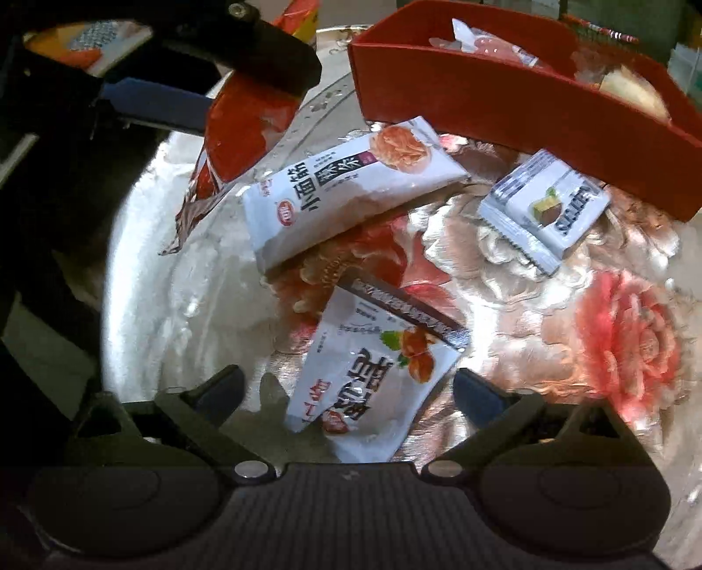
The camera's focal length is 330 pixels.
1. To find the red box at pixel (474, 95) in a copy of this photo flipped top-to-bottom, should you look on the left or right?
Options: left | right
right
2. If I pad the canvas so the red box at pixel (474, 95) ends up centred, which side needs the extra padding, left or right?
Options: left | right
right
